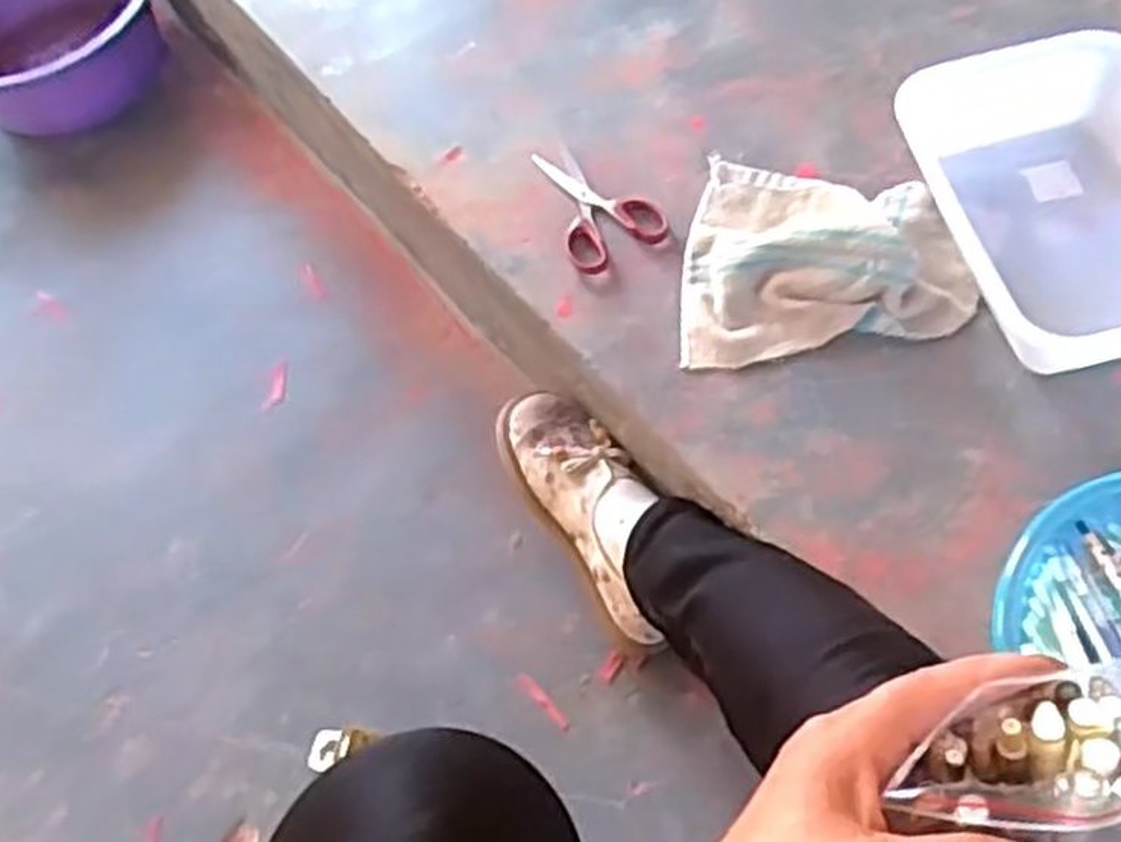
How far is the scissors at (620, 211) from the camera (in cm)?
88.2
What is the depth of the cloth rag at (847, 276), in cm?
81.3
